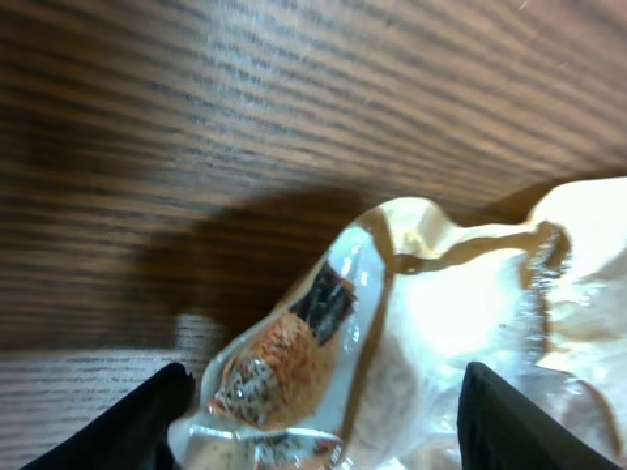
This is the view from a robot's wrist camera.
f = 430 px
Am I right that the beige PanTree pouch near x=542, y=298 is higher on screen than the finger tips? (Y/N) Y.
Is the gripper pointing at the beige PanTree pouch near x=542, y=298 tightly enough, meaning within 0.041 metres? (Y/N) N.
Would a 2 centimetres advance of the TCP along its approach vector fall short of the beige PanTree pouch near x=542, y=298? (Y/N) Y.
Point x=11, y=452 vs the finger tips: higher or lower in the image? Lower.
